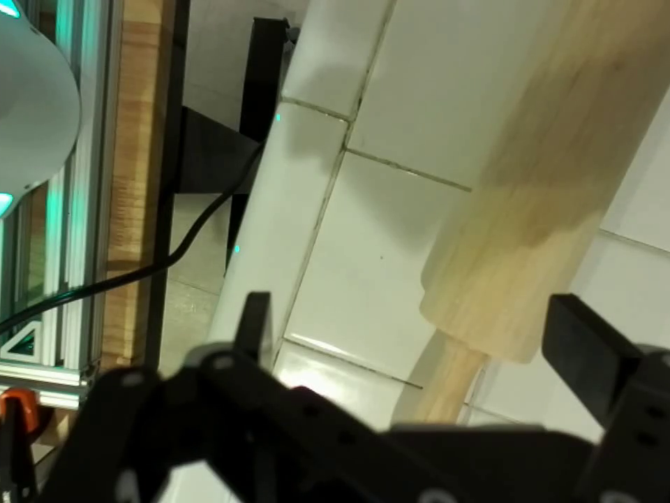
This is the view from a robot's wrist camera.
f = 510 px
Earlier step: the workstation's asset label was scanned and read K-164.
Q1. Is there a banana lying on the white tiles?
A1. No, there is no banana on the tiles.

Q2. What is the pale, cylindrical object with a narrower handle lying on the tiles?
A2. It is a wooden rolling pin.

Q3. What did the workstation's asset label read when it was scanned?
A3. K-164

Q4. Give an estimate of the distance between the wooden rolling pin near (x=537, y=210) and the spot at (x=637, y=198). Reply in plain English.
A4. The distance is about 3.7 in.

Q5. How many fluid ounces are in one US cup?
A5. 8 fluid ounces

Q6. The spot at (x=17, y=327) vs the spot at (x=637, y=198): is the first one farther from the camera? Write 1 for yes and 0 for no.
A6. 1

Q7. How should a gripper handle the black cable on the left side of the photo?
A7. It should avoid snagging or pulling the cable, and move it gently if it must be moved.

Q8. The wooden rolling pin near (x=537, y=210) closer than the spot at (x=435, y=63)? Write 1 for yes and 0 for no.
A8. 1

